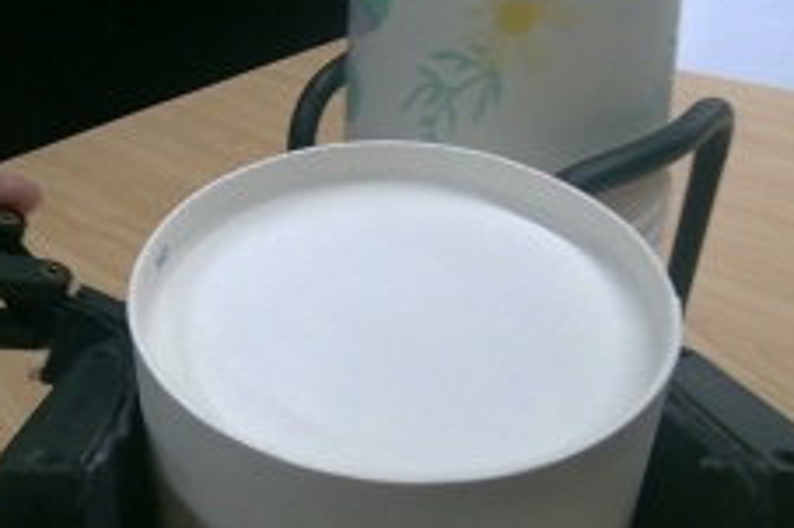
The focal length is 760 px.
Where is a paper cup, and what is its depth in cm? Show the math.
Position in the image: (403, 312)
Edge pixels: (155, 451), (648, 451)
Size in the image = 648 - 155 = 493 px
Actual size ~ 4.6 cm
Distance from the camera = focal length * actual size / size in the image = 760 * 4.6 / 493 = 7.1 cm
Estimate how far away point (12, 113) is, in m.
1.159
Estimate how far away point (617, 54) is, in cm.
12.6
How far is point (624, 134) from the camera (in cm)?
13.3
